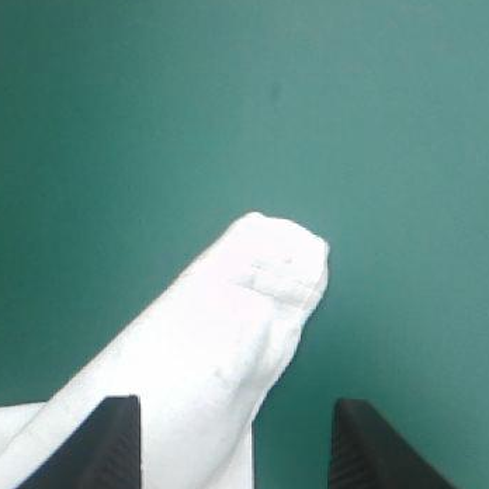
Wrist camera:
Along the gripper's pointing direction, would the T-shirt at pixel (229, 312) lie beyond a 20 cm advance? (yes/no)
No.

